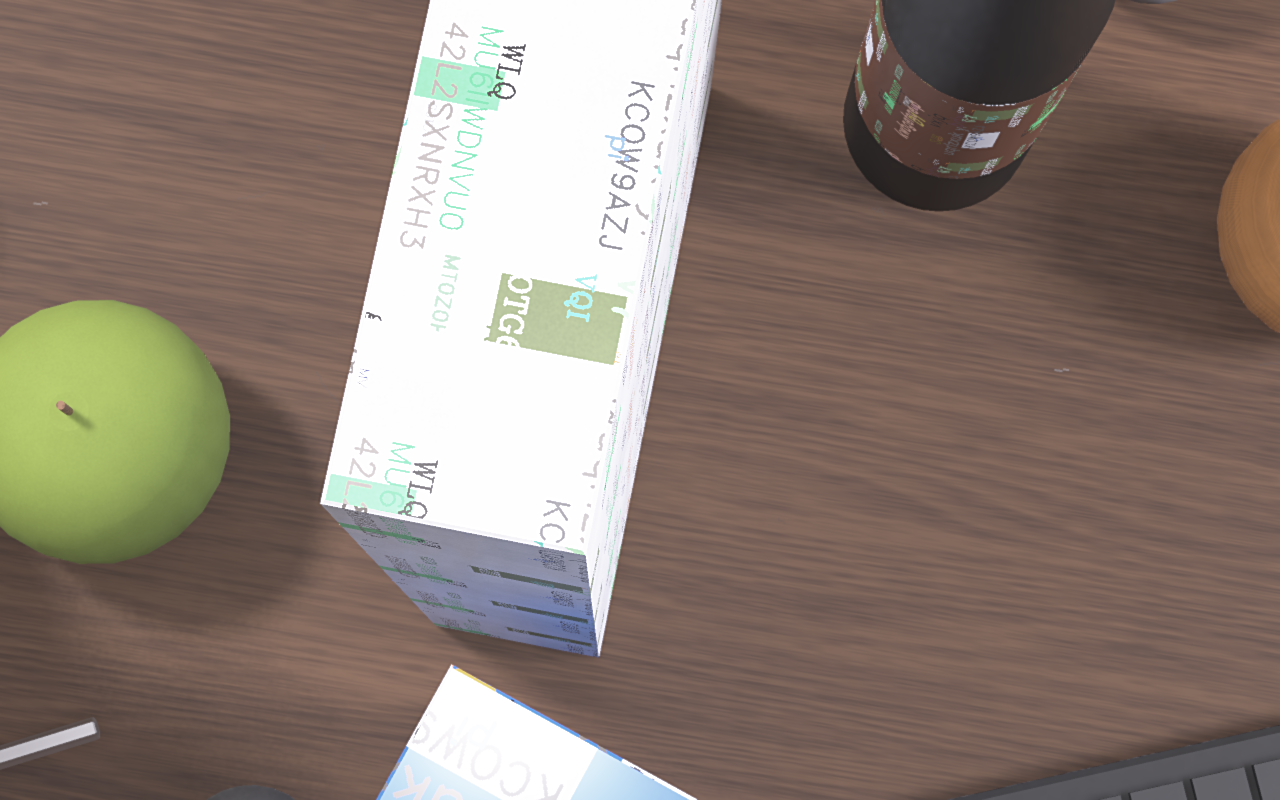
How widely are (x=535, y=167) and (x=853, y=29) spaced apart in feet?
1.08

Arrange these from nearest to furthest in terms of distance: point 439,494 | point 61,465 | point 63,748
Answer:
point 439,494 → point 61,465 → point 63,748

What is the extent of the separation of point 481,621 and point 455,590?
9.1cm

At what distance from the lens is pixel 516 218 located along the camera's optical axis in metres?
0.46

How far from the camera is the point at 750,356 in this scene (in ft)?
2.48

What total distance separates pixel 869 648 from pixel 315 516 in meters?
0.17

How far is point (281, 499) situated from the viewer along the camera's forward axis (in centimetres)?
74.6

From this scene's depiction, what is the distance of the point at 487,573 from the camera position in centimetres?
53.1

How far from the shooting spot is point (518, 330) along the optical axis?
46.0 centimetres

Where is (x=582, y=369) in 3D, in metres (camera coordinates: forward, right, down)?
(0.459, -0.011, -0.006)

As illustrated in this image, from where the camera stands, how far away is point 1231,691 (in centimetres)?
73.9

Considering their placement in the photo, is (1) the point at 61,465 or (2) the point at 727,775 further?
(2) the point at 727,775

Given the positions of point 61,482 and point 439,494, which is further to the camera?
point 61,482

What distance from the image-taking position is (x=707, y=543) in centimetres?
74.5

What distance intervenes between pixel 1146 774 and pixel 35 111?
402mm

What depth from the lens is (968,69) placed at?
62.7cm

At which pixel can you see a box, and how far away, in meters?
[521,307], 0.461 meters

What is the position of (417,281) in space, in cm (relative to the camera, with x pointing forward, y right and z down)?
(46.1, -4.3, -2.3)
